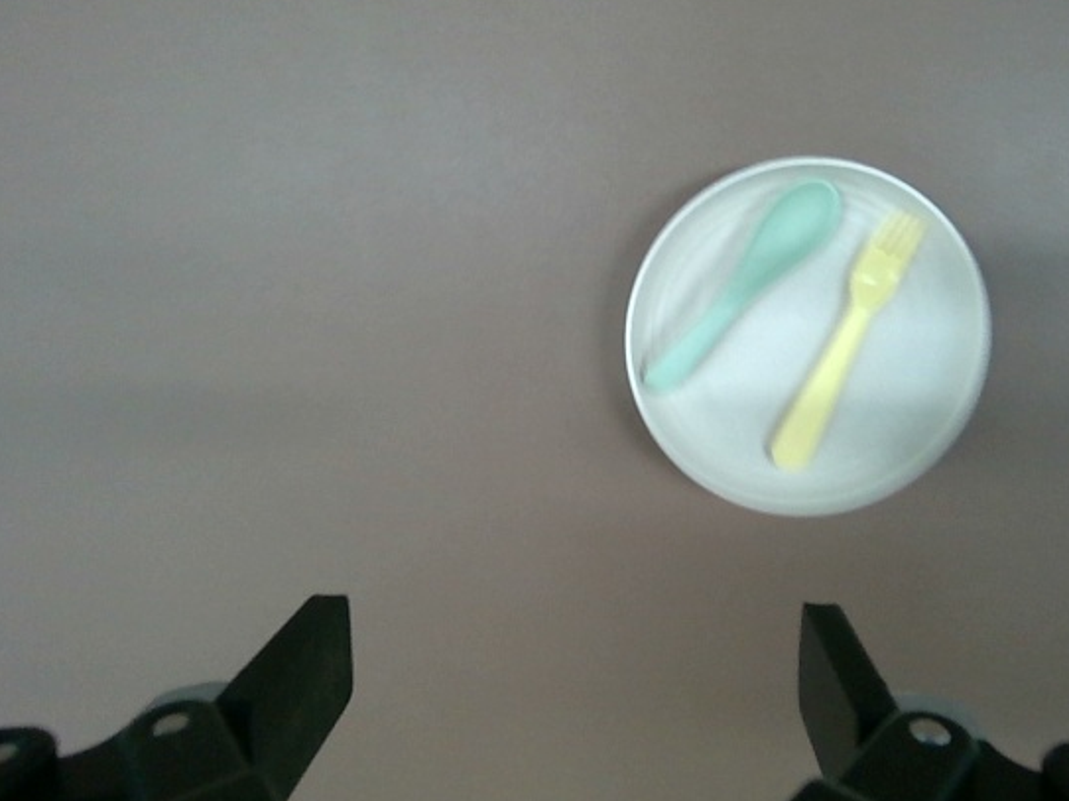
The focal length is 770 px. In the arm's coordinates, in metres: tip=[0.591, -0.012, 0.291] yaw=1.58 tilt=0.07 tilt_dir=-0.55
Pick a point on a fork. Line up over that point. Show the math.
Fork: at (879, 270)
Where the gripper would land: (626, 387)
Offset right in the picture ≈ 0.144 m
Offset up in the picture ≈ 0.068 m
Picture right, in the arm's axes = (cos(yaw), sin(yaw)) = (cos(1.58), sin(1.58)) = (-0.009, 1.000)
Picture up, in the arm's axes = (-sin(yaw), cos(yaw)) = (-1.000, -0.009)
Move = offset right × picture right + offset up × picture up = 0.144 × (-0.009, 1.000) + 0.068 × (-1.000, -0.009) = (-0.069, 0.143) m
Target = tip + move = (0.591, -0.012) + (-0.069, 0.143) = (0.522, 0.131) m
Distance to move = √((-0.069)² + 0.143²) = 0.159 m
Already lined up (within 0.02 m)? 0.159 ≥ 0.02, so no
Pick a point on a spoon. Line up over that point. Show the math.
Spoon: at (804, 219)
Where the gripper would land: (626, 387)
Offset right in the picture ≈ 0.100 m
Offset up in the picture ≈ 0.097 m
Picture right, in the arm's axes = (cos(yaw), sin(yaw)) = (cos(1.58), sin(1.58)) = (-0.009, 1.000)
Picture up, in the arm's axes = (-sin(yaw), cos(yaw)) = (-1.000, -0.009)
Move = offset right × picture right + offset up × picture up = 0.100 × (-0.009, 1.000) + 0.097 × (-1.000, -0.009) = (-0.098, 0.099) m
Target = tip + move = (0.591, -0.012) + (-0.098, 0.099) = (0.493, 0.087) m
Distance to move = √((-0.098)² + 0.099²) = 0.139 m
Already lined up (within 0.02 m)? 0.139 ≥ 0.02, so no
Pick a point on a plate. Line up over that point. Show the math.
Plate: at (914, 386)
Where the gripper would land: (626, 387)
Offset right in the picture ≈ 0.166 m
Offset up in the picture ≈ 0.001 m
Picture right, in the arm's axes = (cos(yaw), sin(yaw)) = (cos(1.58), sin(1.58)) = (-0.009, 1.000)
Picture up, in the arm's axes = (-sin(yaw), cos(yaw)) = (-1.000, -0.009)
Move = offset right × picture right + offset up × picture up = 0.166 × (-0.009, 1.000) + 0.001 × (-1.000, -0.009) = (-0.002, 0.166) m
Target = tip + move = (0.591, -0.012) + (-0.002, 0.166) = (0.589, 0.154) m
Distance to move = √((-0.002)² + 0.166²) = 0.166 m
Already lined up (within 0.02 m)? 0.166 ≥ 0.02, so no
